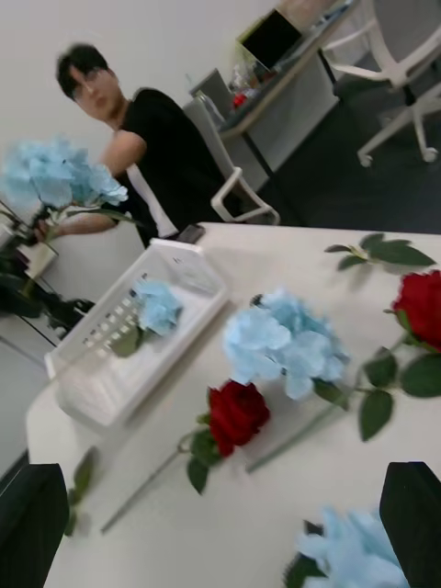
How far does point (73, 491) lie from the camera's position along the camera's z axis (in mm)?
605

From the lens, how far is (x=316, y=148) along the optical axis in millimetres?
2780

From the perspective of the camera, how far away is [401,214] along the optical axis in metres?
1.719

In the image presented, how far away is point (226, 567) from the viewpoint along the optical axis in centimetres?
37.4

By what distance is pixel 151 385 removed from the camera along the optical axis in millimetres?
636

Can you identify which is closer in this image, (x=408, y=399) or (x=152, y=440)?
(x=408, y=399)

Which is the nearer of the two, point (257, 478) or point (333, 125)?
point (257, 478)

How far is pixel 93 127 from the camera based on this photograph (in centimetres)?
208.7

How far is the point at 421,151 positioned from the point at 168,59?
1561 millimetres

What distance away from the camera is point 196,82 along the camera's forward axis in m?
2.302

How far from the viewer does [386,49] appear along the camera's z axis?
161.8 centimetres

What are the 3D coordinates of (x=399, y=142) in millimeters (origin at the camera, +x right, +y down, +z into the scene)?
(1086, -904, 2120)

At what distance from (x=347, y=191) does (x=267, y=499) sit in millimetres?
2045

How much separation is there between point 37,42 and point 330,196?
5.927 ft

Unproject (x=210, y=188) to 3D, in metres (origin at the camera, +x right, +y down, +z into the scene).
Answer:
(-0.018, -0.390, 1.322)

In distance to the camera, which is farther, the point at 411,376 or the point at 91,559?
the point at 91,559

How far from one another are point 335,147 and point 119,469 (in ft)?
8.589
